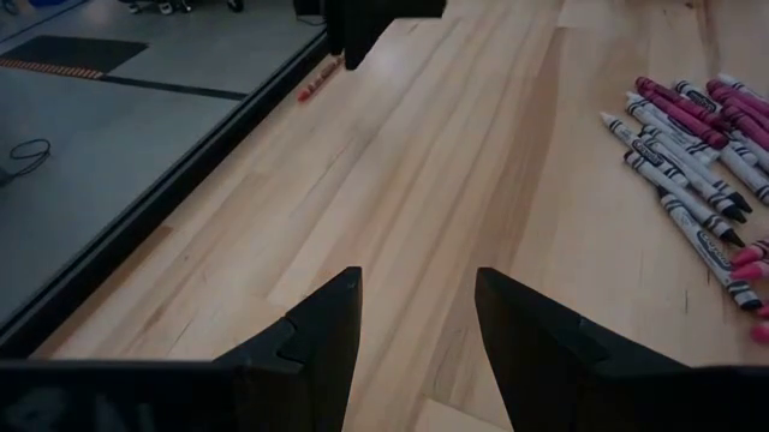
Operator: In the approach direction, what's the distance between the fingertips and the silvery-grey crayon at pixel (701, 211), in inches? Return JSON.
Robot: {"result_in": 5.0}
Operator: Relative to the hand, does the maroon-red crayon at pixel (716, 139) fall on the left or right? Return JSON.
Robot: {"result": "right"}
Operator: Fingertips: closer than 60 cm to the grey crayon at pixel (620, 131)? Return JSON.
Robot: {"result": true}
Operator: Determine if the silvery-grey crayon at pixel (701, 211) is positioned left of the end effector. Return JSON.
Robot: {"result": false}
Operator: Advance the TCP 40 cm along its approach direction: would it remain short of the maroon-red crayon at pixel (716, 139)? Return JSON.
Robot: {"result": false}
